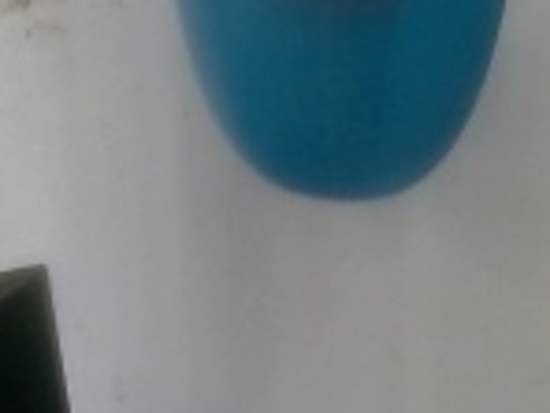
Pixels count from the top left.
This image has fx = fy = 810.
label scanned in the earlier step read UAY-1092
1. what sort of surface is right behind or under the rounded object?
a plain pale grey surface
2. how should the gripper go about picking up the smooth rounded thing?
gently, with a centered grip
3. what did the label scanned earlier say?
UAY-1092
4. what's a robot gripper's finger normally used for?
grasping and holding things
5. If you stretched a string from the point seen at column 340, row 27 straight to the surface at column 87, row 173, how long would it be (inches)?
8.1
